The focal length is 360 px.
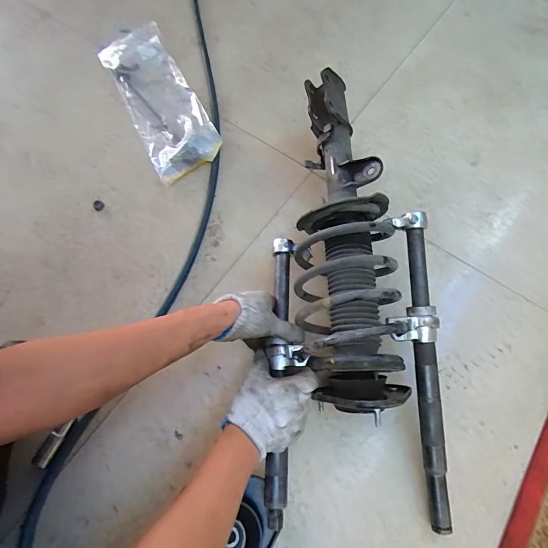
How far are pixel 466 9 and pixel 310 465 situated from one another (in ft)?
3.762

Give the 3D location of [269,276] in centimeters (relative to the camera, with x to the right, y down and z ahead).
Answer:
(-0.7, 0.5, 65.6)

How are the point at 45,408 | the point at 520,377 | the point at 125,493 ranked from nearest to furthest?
the point at 45,408 → the point at 125,493 → the point at 520,377

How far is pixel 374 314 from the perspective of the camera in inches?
21.56

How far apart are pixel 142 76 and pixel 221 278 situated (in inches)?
20.74

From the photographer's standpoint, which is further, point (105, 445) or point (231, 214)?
point (231, 214)

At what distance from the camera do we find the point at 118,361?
0.383 meters

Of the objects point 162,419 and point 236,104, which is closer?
point 162,419

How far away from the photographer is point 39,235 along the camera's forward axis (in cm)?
69.5

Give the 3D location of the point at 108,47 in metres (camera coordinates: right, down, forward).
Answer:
(-0.387, -0.529, 0.841)

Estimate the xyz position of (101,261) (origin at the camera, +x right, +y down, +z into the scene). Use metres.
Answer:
(-0.320, -0.023, 0.667)

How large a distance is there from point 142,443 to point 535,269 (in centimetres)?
75.0

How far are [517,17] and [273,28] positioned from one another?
632mm

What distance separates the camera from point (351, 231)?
0.521 m

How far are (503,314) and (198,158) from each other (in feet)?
2.115

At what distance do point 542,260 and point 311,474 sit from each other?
0.568 m

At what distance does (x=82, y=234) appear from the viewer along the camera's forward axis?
688 mm

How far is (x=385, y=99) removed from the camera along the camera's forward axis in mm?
811

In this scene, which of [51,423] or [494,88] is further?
[494,88]

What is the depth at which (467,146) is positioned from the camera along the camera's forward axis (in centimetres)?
76.2

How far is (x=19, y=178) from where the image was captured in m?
0.726

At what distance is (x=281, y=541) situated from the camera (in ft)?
1.694

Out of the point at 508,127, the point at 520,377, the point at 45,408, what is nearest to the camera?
the point at 45,408
